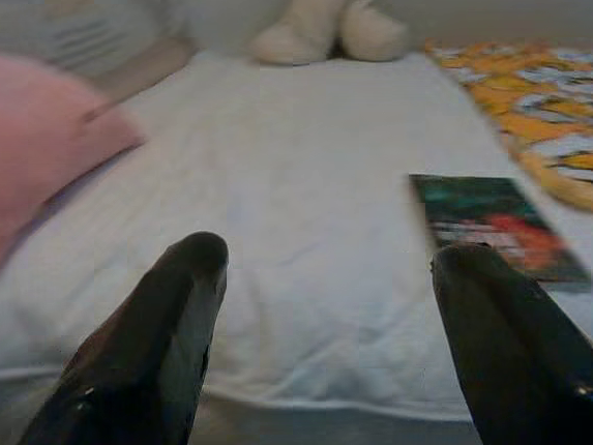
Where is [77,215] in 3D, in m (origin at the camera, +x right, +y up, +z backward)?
(-0.287, 0.009, -0.550)

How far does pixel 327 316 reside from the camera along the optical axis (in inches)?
16.57

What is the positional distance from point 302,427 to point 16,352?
12.09 inches

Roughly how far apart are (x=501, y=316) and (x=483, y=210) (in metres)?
0.49

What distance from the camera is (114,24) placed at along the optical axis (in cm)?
108.1

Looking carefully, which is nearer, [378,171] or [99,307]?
[99,307]

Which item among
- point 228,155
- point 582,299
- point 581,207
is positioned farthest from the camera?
point 228,155

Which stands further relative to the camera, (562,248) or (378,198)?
(378,198)

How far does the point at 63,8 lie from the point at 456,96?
885mm

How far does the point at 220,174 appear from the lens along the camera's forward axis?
64.6 cm

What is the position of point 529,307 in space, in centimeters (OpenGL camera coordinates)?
(3.9, -1.4, -7.0)

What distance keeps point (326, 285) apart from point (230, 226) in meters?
0.15

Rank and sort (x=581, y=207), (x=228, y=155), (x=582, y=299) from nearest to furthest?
1. (x=582, y=299)
2. (x=581, y=207)
3. (x=228, y=155)

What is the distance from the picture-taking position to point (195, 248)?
3.69 inches

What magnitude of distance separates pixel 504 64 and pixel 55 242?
3.903ft

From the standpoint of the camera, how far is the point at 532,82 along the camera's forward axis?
994 mm

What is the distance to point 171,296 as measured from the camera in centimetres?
7.1

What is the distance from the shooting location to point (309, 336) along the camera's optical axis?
0.41 m

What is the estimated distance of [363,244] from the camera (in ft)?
1.58

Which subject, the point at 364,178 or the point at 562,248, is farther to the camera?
the point at 364,178

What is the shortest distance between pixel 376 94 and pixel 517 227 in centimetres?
58.8

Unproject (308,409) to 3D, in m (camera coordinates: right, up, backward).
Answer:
(0.012, -0.182, -0.411)

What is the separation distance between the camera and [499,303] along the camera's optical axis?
0.237 ft
